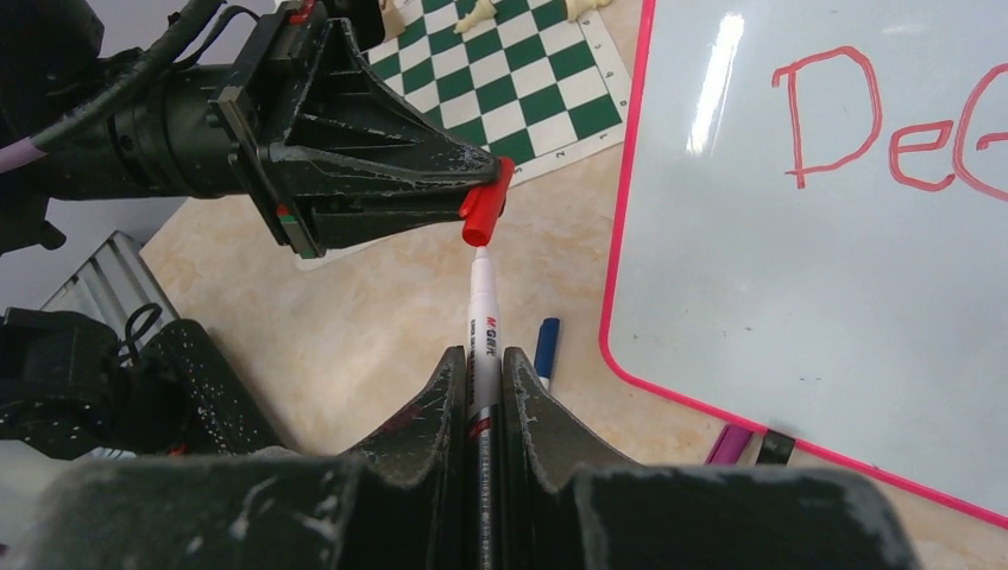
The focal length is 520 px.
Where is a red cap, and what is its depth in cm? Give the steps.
Location: (485, 200)
Edge pixels: (468, 192), (503, 208)
Size in pixels = √((503 − 468)² + (208 − 192)²) = 38 px
Actual size ≈ 1.4 cm
Depth = focal length × actual size ÷ size in pixels = 520 × 1.4 ÷ 38 = 19.2 cm
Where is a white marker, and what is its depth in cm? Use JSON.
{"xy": [484, 311], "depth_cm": 14.7}
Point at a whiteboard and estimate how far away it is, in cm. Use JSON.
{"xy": [821, 286], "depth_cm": 22.7}
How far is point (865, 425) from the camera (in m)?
0.237
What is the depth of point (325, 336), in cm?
43.2
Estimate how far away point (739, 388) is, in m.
0.266
